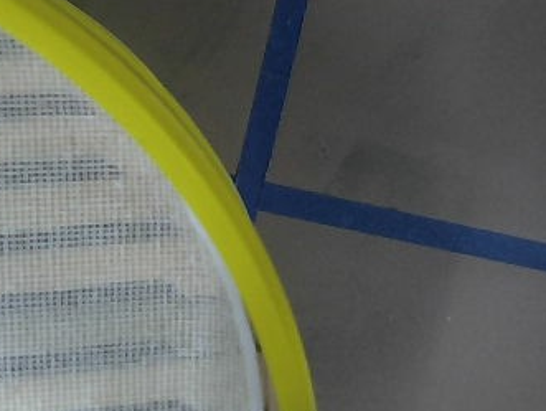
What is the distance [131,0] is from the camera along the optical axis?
23.4 cm

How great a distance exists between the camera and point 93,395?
17.3 cm

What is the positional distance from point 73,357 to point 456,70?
0.158m

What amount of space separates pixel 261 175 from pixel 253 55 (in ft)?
0.130

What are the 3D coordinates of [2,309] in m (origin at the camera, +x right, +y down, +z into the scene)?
(-0.060, 0.023, 0.167)

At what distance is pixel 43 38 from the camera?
123 mm

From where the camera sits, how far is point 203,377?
0.561 feet

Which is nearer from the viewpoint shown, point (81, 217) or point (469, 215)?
point (81, 217)

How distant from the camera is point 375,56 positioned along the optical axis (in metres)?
0.251

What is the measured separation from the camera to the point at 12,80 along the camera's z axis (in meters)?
0.155

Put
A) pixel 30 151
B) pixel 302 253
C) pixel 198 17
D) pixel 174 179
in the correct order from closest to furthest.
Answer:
pixel 174 179 → pixel 30 151 → pixel 198 17 → pixel 302 253

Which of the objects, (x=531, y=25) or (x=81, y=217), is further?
(x=531, y=25)

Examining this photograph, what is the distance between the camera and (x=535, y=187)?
269mm

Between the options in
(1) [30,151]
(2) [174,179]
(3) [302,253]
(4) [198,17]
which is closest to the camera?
(2) [174,179]

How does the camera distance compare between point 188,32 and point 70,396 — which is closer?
point 70,396

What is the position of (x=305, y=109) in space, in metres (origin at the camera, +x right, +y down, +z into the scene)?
(0.011, -0.032, 0.251)

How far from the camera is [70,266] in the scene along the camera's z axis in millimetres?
167

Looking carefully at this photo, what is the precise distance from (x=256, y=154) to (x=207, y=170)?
0.387ft

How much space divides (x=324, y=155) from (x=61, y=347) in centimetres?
11.7

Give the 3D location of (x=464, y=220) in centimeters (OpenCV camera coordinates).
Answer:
(6.6, 0.5, 26.8)

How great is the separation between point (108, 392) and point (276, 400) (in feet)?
0.156

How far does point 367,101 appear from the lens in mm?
253

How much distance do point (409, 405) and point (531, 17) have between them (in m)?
0.142
